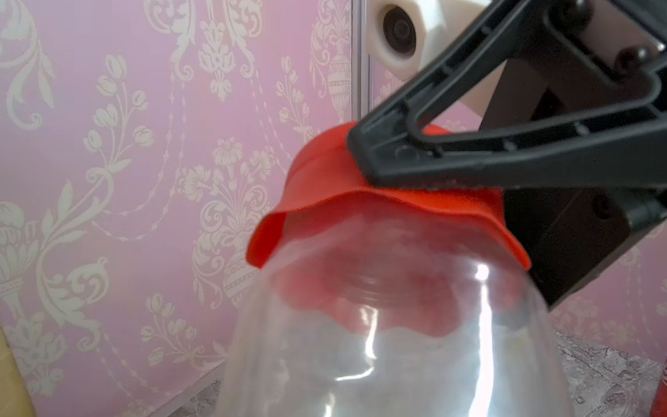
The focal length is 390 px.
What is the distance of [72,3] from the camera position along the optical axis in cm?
44.9

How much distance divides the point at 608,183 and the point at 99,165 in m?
0.519

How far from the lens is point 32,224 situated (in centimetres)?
45.0

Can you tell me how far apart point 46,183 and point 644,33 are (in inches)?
20.39

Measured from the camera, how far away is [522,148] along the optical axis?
0.083 meters

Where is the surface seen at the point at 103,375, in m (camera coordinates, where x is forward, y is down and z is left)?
(0.528, 0.197, 0.282)

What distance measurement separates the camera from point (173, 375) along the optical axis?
0.607m

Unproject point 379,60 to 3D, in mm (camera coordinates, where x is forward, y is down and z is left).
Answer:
(192, -66, -23)

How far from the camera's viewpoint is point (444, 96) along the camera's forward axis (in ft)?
0.293

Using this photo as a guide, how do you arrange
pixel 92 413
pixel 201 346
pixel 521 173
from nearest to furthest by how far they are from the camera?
pixel 521 173
pixel 92 413
pixel 201 346

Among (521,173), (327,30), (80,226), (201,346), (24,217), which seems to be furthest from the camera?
(327,30)

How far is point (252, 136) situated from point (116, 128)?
0.640 ft

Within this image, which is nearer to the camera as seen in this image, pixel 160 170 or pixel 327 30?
pixel 160 170

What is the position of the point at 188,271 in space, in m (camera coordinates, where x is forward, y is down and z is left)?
(0.598, 0.087, 0.203)

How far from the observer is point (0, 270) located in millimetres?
436

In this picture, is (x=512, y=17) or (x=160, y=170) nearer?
(x=512, y=17)

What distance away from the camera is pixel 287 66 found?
2.234 ft

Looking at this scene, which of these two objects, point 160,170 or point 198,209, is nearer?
point 160,170

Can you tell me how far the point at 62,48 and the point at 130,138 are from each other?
0.101m

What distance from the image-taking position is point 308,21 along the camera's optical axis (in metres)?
0.702

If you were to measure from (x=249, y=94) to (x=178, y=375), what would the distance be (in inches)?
16.01

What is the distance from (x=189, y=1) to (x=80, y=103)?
180 millimetres

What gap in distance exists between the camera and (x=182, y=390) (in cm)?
61.7
